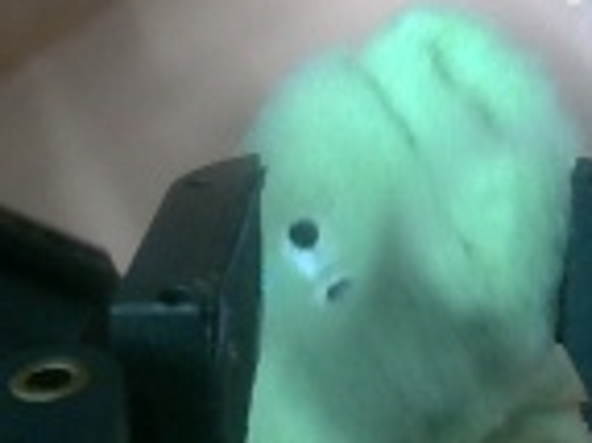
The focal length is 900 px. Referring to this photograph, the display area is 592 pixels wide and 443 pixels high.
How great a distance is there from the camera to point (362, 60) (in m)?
0.127

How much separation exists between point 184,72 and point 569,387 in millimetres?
132

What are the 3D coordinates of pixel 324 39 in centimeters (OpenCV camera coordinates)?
(0.7, -4.2, 20.4)

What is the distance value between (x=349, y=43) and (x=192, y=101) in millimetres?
39

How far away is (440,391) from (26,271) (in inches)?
2.03

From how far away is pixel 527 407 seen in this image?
0.344 feet

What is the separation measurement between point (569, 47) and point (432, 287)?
9.9 cm

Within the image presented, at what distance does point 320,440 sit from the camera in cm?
10.7

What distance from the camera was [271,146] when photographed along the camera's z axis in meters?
0.127

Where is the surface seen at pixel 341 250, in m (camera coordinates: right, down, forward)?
(0.006, 0.004, 0.116)

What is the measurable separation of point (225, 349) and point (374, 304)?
36mm

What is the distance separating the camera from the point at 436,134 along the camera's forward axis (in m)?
0.117

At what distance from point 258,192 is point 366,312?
0.022 metres

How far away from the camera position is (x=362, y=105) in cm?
12.2

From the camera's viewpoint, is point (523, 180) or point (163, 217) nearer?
point (163, 217)

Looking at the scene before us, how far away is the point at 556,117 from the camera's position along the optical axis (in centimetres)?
11.8

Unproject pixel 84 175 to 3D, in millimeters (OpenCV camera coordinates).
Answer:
(-49, -11, 212)

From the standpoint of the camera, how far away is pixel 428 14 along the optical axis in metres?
0.125

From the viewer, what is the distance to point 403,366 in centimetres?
10.6
